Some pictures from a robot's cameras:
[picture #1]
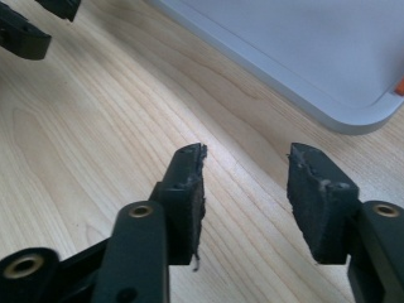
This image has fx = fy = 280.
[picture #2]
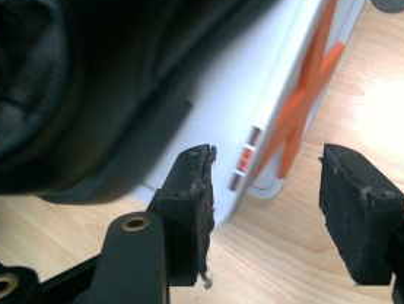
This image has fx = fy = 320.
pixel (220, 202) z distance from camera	17.1 centimetres
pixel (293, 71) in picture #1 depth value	15.5 centimetres
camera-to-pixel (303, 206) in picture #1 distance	8.6 centimetres
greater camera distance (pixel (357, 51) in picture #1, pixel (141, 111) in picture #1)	Pixel (141, 111) in picture #1
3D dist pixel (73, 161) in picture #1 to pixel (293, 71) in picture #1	15.5 centimetres
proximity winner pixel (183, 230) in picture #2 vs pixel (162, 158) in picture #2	Pixel (183, 230) in picture #2
